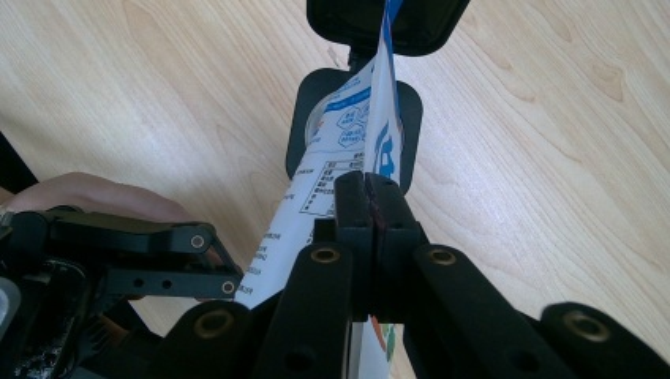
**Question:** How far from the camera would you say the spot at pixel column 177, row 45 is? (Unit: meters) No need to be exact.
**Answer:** 0.28 meters

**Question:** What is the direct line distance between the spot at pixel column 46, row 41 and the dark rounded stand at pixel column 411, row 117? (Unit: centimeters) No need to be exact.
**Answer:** 29 centimeters

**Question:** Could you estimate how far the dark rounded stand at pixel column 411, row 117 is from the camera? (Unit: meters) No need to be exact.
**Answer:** 0.20 meters

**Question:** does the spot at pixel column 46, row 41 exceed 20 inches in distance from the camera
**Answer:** No

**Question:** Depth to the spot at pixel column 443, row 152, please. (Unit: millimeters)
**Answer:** 282 millimeters

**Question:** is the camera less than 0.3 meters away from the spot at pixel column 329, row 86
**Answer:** Yes

